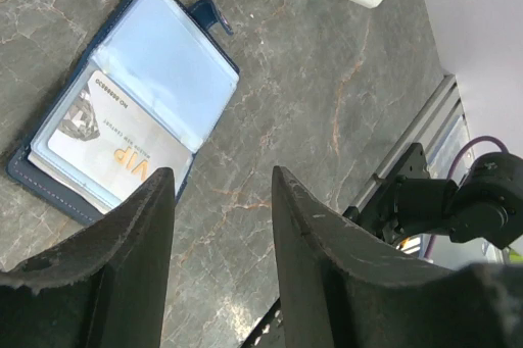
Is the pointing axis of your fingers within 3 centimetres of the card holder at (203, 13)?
Nope
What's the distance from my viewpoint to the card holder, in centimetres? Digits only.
31.8
